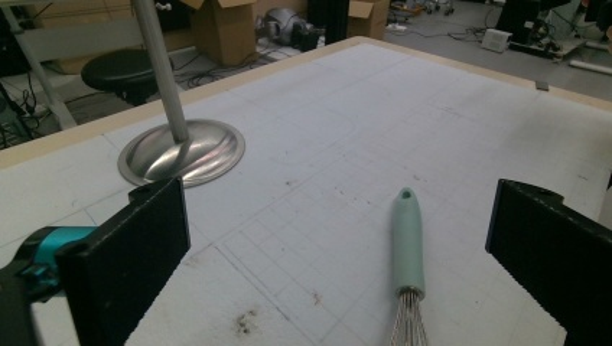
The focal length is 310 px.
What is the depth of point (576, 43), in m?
2.762
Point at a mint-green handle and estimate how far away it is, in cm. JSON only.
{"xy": [409, 277], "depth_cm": 22.8}
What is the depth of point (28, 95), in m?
1.778
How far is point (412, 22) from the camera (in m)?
3.565
